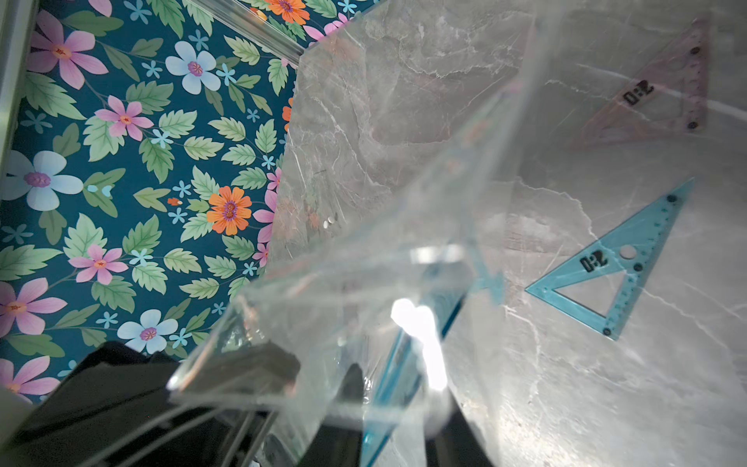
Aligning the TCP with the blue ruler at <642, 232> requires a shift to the right.
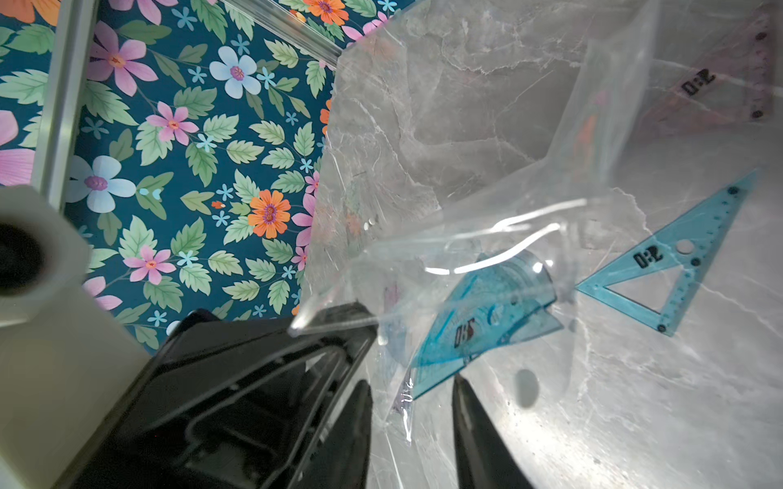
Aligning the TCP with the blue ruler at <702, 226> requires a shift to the right.
